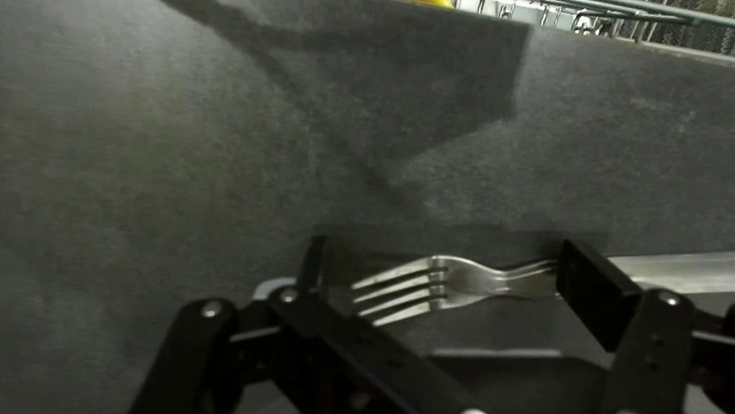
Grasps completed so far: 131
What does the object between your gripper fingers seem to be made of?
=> It seems to be made of shiny metal.
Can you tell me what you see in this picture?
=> A fork lies on a dark grey surface between my black gripper fingers, with part of a wire rack visible at the top right.
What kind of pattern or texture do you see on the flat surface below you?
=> It has a mottled, cloudy pattern, a bit like stone.
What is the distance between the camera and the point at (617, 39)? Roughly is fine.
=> From the lens, the point at (617, 39) is about 13 centimeters away.
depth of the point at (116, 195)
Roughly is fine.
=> The distance between the camera and the point at (116, 195) comes out to 16 centimeters.
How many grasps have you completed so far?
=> I have completed 131 grasps so far.
